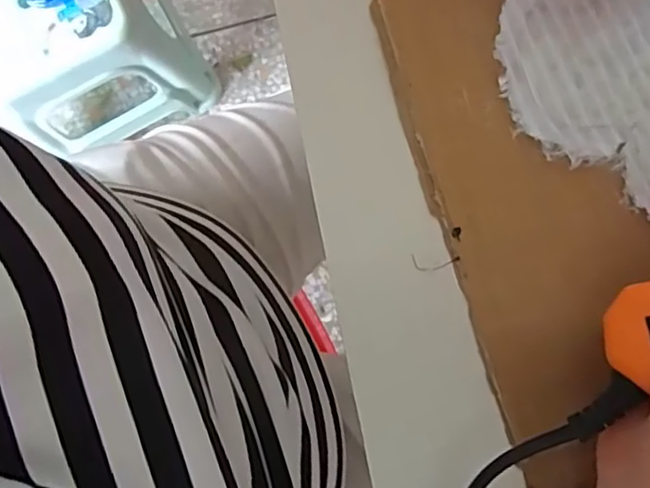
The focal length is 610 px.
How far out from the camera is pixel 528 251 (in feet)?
0.78

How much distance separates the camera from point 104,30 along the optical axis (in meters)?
0.82

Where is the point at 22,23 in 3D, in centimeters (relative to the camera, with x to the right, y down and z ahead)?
(-41.2, -30.5, 84.1)

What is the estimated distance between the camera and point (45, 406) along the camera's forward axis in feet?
0.63

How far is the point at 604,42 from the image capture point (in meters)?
0.24

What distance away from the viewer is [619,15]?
0.23 metres

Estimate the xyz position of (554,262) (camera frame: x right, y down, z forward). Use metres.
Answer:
(0.089, 0.007, 0.235)

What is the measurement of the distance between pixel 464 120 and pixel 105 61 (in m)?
0.73

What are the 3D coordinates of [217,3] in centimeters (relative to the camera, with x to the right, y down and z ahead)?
(-19.8, -44.9, 110.8)

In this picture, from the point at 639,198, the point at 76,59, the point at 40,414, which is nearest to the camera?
the point at 40,414

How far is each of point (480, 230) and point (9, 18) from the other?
83.4cm

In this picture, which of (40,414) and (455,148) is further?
(455,148)

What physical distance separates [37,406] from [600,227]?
0.658ft

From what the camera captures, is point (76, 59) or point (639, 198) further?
point (76, 59)

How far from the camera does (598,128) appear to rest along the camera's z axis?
0.23 metres

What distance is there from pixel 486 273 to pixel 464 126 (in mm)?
59

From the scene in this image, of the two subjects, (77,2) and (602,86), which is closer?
(602,86)

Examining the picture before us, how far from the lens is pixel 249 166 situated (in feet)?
1.53

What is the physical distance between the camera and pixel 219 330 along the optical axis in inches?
11.78

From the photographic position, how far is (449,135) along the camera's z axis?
0.24 metres

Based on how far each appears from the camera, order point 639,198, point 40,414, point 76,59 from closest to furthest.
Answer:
point 40,414, point 639,198, point 76,59

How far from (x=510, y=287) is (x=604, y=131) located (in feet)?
0.24
